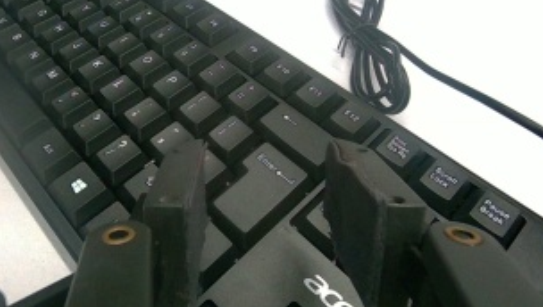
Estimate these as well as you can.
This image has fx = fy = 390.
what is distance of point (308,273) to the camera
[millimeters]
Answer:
It's roughly 128mm from the lens.
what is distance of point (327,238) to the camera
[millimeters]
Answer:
It's roughly 132mm from the lens.
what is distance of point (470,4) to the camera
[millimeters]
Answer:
It's roughly 257mm from the lens.
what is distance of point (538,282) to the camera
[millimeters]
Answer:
It's roughly 130mm from the lens.
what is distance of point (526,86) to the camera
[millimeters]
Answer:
It's roughly 215mm from the lens.
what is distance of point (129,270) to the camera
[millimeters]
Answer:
It's roughly 59mm from the lens.
